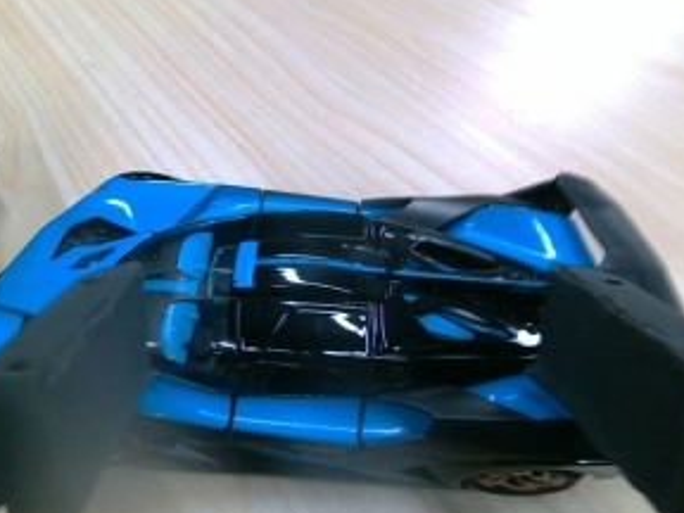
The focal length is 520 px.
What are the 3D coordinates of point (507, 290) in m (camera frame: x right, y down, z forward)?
(0.033, 0.007, 0.108)

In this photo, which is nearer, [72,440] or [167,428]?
[72,440]

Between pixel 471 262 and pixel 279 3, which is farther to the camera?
pixel 279 3

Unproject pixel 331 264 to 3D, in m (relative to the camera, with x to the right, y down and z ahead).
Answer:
(-0.002, 0.002, 0.105)

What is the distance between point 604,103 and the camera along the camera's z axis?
0.687ft

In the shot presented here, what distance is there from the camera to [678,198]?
0.179 meters

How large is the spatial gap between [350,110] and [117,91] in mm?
88

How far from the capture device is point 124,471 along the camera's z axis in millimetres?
108

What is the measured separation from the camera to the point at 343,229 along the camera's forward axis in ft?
0.384

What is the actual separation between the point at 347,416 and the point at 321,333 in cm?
1.6

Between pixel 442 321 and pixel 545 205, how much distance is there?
1.71 inches

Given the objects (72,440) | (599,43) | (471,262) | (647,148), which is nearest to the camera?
(72,440)

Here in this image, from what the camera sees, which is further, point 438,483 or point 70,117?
point 70,117

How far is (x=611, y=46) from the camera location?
9.35 inches

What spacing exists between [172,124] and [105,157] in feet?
0.088

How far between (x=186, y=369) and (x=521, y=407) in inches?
2.37

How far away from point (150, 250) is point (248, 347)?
3.4 centimetres

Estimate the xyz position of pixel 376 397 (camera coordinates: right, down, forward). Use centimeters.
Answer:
(0.6, 2.7, 9.8)

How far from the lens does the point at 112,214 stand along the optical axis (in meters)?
0.121

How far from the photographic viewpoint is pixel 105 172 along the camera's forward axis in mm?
162

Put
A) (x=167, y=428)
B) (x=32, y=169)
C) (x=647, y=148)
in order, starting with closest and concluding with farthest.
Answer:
(x=167, y=428) → (x=32, y=169) → (x=647, y=148)

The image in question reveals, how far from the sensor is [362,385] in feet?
0.322

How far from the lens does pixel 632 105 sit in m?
0.210
